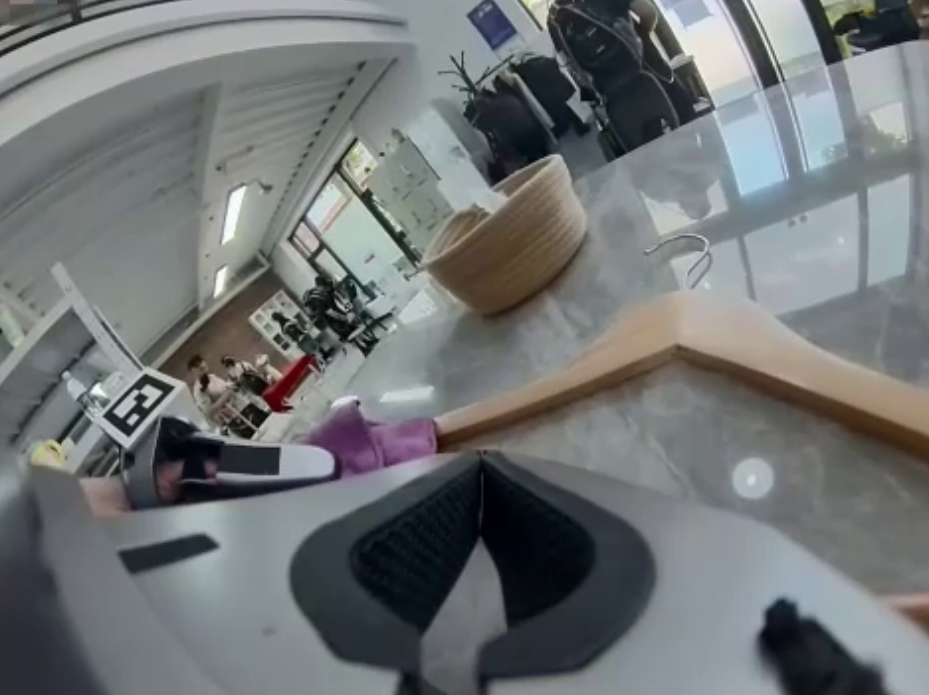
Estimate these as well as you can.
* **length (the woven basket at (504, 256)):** 17cm
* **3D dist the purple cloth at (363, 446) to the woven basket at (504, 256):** 20cm
